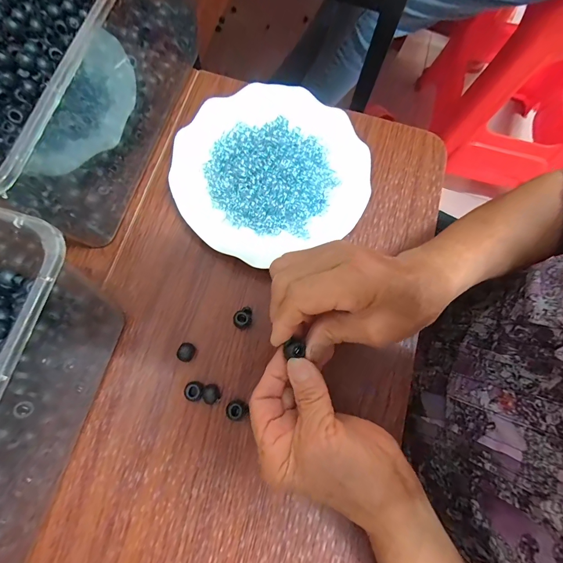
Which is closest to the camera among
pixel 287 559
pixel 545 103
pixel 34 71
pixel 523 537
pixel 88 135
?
pixel 523 537

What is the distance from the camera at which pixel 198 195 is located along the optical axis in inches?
12.06

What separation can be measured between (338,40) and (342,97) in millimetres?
126

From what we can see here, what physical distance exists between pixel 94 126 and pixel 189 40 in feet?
0.480

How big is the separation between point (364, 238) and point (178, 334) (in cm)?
19.7

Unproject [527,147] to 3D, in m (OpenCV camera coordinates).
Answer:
(0.566, -0.308, 0.747)

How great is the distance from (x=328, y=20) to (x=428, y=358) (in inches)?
24.69

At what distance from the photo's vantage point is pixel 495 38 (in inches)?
34.44

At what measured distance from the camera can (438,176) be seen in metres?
0.343

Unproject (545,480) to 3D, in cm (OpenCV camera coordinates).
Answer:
(16.4, 12.4, 20.1)

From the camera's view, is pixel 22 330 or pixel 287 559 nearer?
pixel 22 330

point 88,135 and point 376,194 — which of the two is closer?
point 88,135

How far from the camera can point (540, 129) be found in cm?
101.2

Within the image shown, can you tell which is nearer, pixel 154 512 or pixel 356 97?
pixel 154 512

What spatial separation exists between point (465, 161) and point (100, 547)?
0.977m

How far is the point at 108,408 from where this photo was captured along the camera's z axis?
273 mm

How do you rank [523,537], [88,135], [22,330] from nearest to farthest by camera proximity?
[22,330] → [523,537] → [88,135]

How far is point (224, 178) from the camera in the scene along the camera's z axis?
0.999ft

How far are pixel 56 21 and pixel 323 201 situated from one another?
332mm

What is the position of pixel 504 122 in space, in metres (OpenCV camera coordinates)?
(0.738, -0.526, 1.075)

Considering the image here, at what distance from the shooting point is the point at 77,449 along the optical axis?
26.2 centimetres

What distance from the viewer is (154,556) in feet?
0.812

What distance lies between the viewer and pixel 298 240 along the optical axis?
29.6cm
